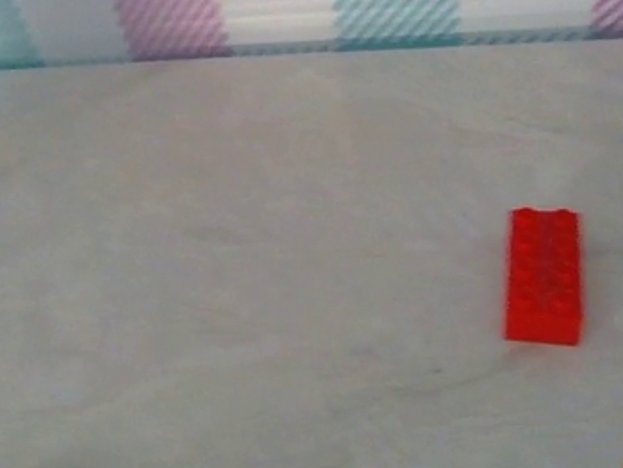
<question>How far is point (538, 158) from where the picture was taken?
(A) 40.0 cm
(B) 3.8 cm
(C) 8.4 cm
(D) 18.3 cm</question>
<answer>A</answer>
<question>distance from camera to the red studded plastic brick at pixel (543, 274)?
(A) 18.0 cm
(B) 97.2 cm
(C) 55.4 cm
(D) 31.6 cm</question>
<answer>D</answer>
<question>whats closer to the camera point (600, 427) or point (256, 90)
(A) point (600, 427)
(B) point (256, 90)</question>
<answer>A</answer>
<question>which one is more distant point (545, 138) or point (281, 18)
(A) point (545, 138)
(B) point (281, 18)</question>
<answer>B</answer>
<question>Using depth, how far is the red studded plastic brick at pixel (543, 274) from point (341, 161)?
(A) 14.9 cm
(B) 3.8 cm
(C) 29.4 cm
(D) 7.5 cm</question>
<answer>A</answer>
